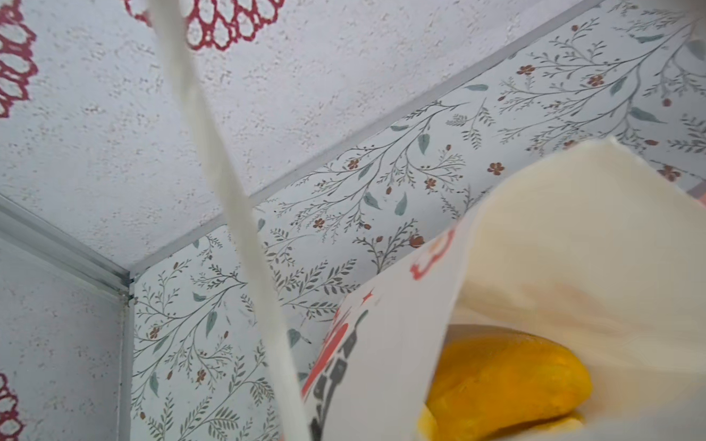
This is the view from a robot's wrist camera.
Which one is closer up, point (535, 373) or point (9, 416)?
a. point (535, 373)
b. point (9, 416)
a
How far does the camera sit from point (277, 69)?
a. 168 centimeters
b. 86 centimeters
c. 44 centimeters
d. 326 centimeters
c
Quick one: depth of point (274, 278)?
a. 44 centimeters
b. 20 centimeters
a
